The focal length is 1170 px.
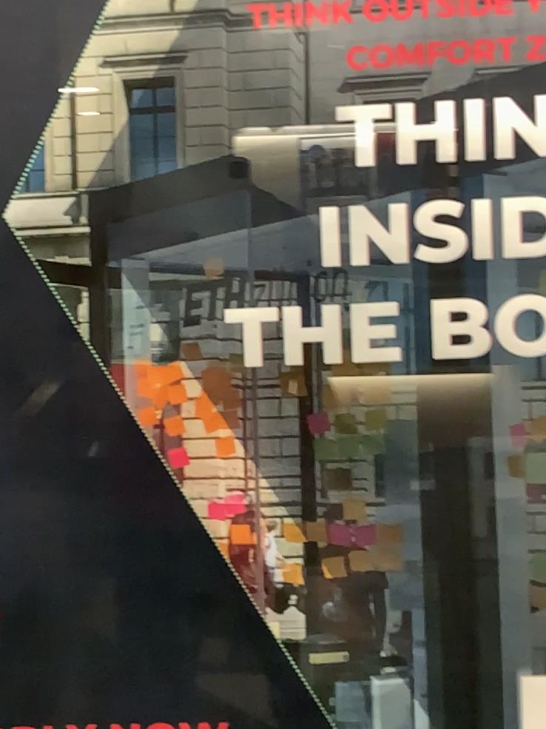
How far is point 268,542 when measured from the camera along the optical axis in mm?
1021

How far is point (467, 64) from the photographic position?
958mm

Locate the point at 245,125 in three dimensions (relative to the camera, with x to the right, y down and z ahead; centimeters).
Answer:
(-2, -20, 96)

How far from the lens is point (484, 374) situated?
1000mm

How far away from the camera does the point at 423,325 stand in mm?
993

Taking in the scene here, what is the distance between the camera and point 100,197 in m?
0.97

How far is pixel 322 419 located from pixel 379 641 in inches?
7.8

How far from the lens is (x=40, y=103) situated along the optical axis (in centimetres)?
95

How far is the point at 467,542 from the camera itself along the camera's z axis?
1.02 meters

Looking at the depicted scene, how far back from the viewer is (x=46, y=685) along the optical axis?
3.41 ft

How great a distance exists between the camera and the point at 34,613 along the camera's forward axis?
1.03m

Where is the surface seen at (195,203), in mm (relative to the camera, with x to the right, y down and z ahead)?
(-64, -135, 972)

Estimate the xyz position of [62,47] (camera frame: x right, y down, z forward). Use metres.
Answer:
(-0.17, -0.26, 0.95)
